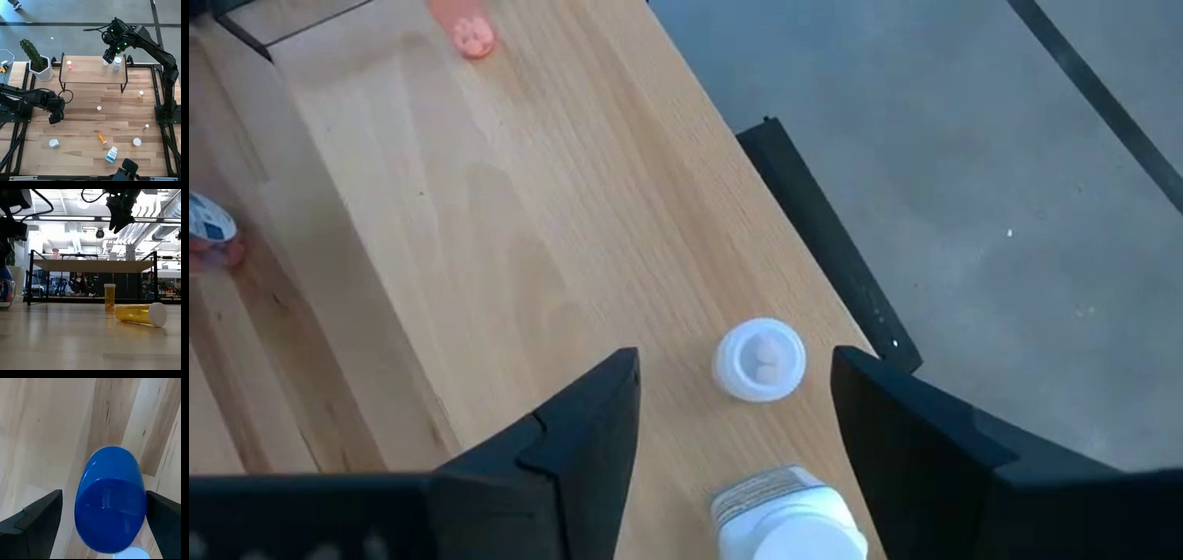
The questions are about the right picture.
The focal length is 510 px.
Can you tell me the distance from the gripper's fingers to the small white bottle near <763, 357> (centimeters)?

approx 8.3 cm

